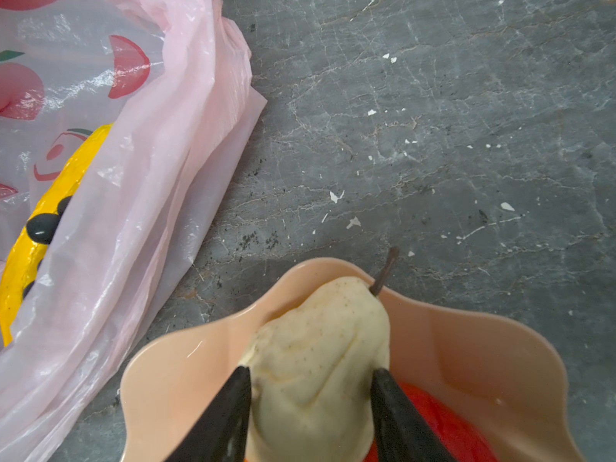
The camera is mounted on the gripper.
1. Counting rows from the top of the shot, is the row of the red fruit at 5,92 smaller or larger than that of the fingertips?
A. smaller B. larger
A.
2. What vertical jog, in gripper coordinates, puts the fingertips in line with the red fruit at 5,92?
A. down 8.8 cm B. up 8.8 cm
B.
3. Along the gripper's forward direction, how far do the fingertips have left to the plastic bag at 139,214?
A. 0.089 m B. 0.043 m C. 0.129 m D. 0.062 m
D.
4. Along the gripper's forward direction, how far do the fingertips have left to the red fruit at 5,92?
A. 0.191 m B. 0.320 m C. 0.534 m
A.
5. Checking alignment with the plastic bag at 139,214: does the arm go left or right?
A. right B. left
B.
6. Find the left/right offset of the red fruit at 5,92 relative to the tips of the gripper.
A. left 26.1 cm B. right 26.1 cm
A.
